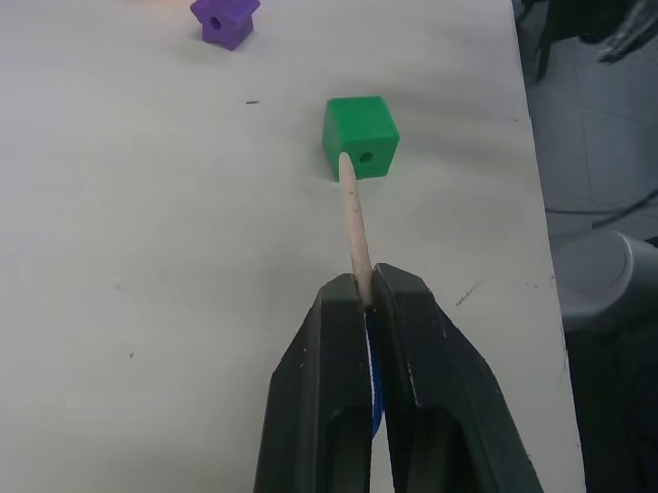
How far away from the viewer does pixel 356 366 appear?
0.206ft

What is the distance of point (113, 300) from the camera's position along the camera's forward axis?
0.522ft

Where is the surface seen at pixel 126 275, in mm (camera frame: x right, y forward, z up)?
(-82, 165, -13)

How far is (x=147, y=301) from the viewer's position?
16.0 cm

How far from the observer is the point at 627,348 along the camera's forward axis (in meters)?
0.328

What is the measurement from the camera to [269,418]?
0.061m

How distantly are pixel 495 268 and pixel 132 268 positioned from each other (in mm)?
159

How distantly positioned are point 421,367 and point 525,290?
0.464 feet

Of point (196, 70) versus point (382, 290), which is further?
point (196, 70)

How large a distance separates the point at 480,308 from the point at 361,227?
0.316ft

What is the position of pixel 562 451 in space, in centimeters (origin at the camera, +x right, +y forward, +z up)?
(8.6, 14.7, -7.6)

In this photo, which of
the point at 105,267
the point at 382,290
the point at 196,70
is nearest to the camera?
the point at 382,290

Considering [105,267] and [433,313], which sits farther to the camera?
[105,267]

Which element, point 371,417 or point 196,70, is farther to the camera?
point 196,70

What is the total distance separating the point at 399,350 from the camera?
0.066 meters

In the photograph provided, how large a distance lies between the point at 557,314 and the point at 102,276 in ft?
0.637

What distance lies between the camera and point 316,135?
0.220 meters

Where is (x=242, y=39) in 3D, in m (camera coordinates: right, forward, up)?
(-0.055, 0.256, 0.130)

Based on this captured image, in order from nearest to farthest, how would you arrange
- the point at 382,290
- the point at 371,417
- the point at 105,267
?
the point at 371,417, the point at 382,290, the point at 105,267

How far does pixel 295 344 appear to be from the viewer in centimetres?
7.2

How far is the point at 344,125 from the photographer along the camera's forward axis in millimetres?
185
